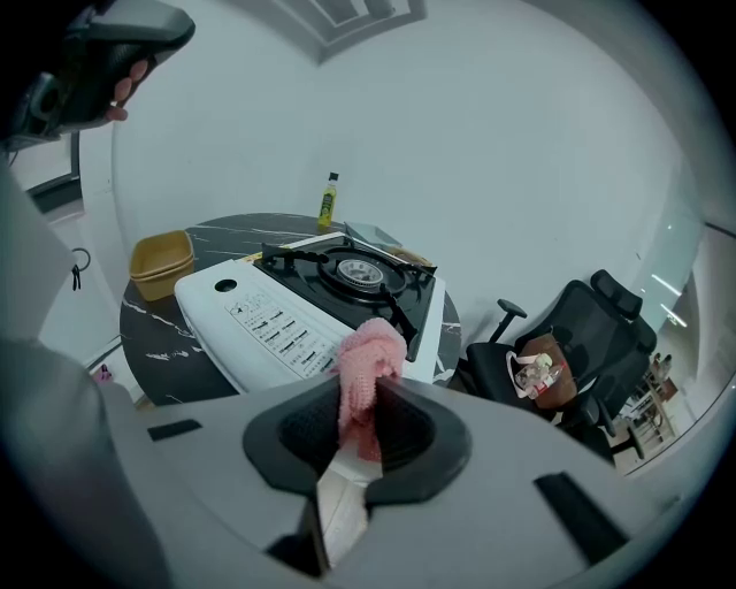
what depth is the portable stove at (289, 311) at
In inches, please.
About 6.0 inches from the camera.
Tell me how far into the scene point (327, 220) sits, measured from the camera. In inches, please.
26.6 inches.
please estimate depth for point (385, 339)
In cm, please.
I'd estimate 10.2 centimetres.
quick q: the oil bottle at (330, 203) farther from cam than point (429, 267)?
yes
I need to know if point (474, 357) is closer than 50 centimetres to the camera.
no
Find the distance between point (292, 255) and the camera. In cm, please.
Looks like 20.9 centimetres.
